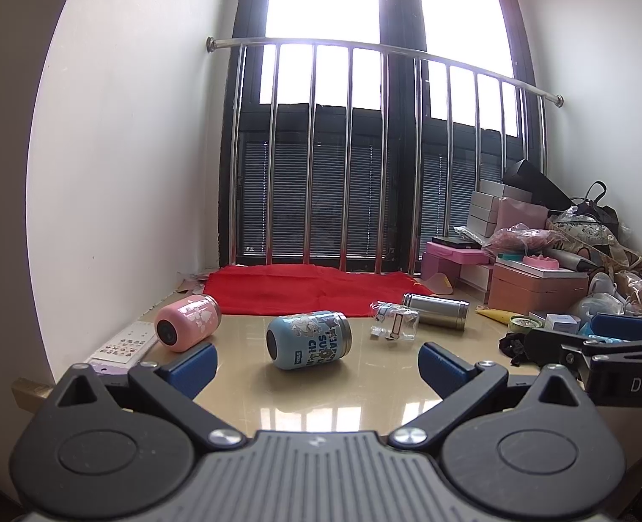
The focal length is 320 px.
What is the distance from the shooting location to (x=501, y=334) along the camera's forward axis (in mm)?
585

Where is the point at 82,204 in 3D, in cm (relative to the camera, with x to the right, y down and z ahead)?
(-37.7, -9.2, 39.1)

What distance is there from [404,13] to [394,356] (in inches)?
54.14

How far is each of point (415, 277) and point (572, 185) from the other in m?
0.85

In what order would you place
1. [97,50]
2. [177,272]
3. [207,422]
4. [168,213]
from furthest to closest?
1. [177,272]
2. [168,213]
3. [97,50]
4. [207,422]

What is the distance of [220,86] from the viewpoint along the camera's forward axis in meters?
1.02

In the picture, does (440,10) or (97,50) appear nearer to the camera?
(97,50)

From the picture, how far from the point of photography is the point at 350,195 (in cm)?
111.2

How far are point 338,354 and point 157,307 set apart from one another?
1.575 feet

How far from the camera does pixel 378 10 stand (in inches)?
41.36

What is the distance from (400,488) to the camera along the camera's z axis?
0.04m

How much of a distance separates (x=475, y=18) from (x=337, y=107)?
948 millimetres

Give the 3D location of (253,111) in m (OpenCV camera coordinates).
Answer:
(-0.243, -0.542, 1.040)

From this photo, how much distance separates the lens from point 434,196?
3.771ft

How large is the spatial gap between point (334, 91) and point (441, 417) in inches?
45.77

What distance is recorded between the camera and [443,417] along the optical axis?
0.07 m

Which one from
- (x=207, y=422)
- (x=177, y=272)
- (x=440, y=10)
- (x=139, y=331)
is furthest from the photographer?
(x=440, y=10)

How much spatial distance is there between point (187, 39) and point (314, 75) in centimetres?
44.9

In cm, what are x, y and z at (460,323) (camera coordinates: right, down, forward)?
(28.7, 12.7, 59.8)

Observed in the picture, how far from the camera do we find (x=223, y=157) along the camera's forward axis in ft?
3.51

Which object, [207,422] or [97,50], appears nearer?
[207,422]

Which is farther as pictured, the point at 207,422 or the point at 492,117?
the point at 492,117

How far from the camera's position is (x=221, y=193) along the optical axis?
110.7 cm
